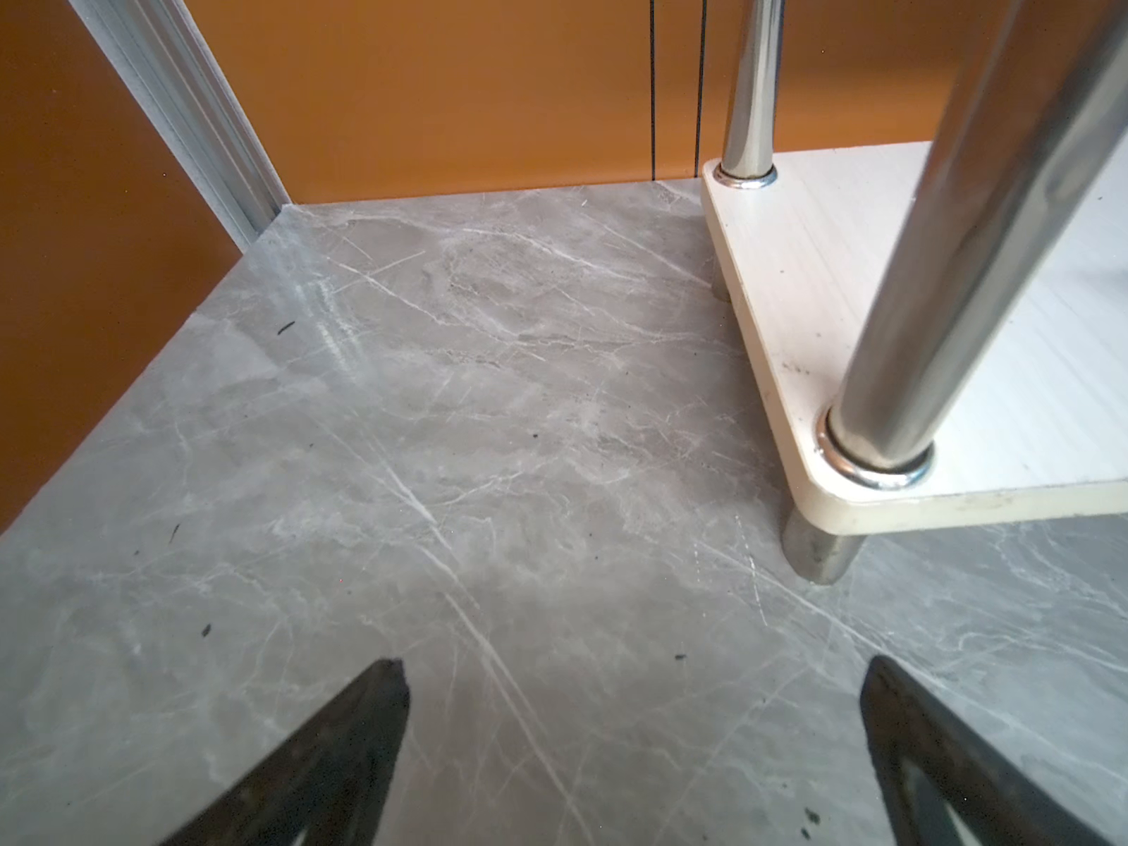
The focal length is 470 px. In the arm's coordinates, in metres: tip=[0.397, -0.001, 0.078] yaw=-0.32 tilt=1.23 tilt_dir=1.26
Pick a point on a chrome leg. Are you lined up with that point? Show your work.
Chrome leg: at (820, 553)
Where the gripper would land if it went straight down: (635, 758)
Error right in the picture ≈ 0.064 m
Error up in the picture ≈ 0.050 m
Picture right, in the arm's axes = (cos(yaw), sin(yaw)) = (cos(-0.32), sin(-0.32)) = (0.949, -0.315)
Picture up, in the arm's axes = (-sin(yaw), cos(yaw)) = (0.315, 0.949)
Move = error right * picture right + error up * picture up = 0.064 * (0.949, -0.315) + 0.050 * (0.315, 0.949) = (0.076, 0.027) m
Target = tip + move = (0.397, -0.001) + (0.076, 0.027) = (0.473, 0.026) m
Distance to move = sqrt(0.076^2 + 0.027^2) = 0.081 m
Lined up (within 0.02 m)? 0.081 >= 0.02, so no
